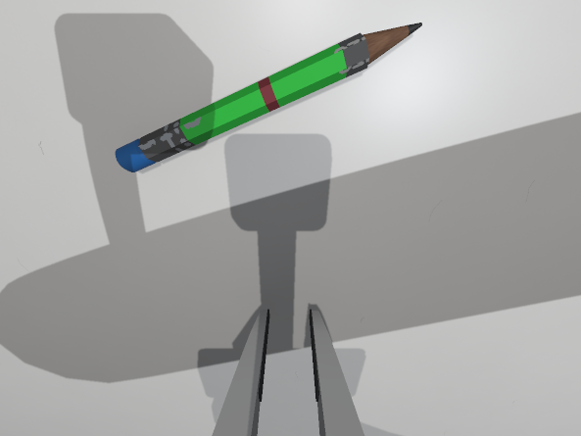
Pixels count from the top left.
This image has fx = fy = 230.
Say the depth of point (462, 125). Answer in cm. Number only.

8.0

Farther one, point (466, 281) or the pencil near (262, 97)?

point (466, 281)

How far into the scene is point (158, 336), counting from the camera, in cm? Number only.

13.0

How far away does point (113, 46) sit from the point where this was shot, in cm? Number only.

7.0

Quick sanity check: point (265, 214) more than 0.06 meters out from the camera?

yes

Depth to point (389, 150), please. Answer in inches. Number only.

3.3

